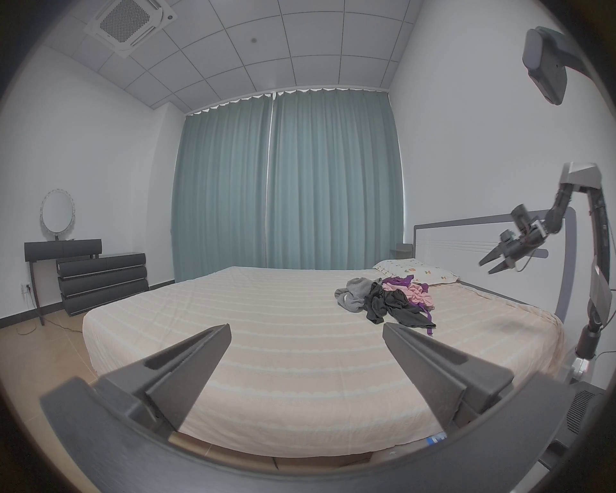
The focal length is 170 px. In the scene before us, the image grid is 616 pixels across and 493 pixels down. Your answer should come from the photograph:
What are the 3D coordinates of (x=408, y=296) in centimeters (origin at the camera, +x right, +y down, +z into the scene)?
(48.1, 23.8, 70.0)

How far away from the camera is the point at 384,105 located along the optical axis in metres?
1.782

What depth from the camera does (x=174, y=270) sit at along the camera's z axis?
221.8 cm

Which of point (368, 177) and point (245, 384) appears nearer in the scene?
point (245, 384)

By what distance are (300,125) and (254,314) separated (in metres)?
2.286

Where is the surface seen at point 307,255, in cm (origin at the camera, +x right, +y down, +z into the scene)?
(-0.6, 10.7, 198.6)

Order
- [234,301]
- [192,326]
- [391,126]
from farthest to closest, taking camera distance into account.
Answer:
[391,126]
[234,301]
[192,326]

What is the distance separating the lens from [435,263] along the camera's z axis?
3.895 ft

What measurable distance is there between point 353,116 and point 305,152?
0.848 meters

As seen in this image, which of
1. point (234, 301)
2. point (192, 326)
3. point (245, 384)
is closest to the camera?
point (245, 384)

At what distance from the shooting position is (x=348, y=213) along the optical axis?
1923mm

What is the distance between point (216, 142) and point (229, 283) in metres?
2.193

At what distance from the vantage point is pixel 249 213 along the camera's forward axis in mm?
2018

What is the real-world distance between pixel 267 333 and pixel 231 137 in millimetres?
2573

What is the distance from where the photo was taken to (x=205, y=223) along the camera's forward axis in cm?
209.5

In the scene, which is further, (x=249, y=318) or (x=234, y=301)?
(x=234, y=301)

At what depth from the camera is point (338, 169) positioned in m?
1.903

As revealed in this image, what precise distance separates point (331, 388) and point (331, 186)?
194.6cm

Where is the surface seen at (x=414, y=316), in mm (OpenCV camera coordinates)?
(414, 269, 545)

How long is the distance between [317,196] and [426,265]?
1369mm

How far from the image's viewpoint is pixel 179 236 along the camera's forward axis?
2166mm

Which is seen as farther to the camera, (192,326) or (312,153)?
(312,153)

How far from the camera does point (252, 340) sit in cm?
46.3
